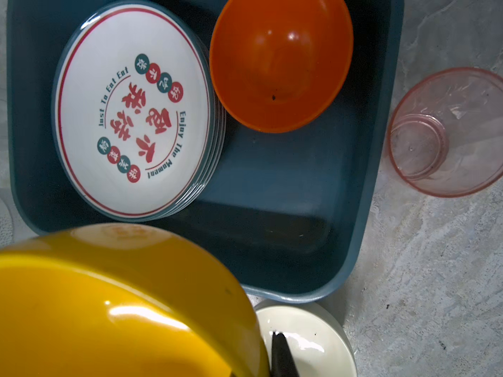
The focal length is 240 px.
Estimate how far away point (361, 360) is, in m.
0.255
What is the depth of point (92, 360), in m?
0.103
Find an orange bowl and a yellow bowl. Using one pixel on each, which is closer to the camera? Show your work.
Orange bowl: pixel (280, 45), depth ≈ 21.6 cm
Yellow bowl: pixel (98, 323), depth ≈ 10.4 cm
Compare the depths: 10.4 < 21.6
Closer: yellow bowl
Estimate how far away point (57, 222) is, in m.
0.263
